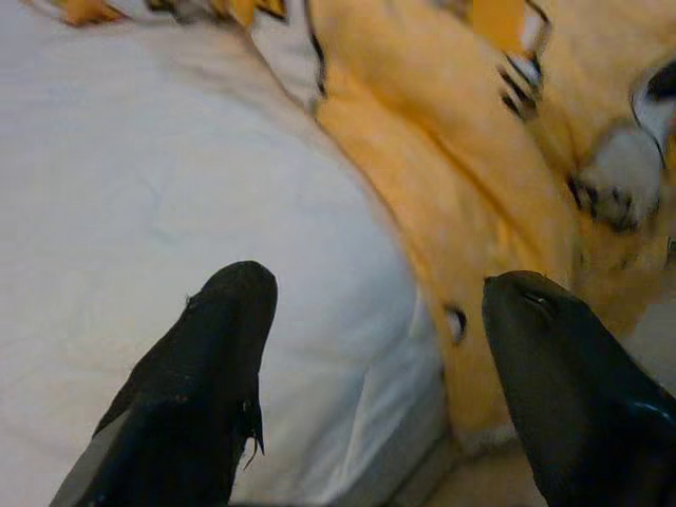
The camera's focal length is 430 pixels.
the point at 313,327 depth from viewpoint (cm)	29
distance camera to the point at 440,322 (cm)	32
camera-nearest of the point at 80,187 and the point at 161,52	point at 80,187
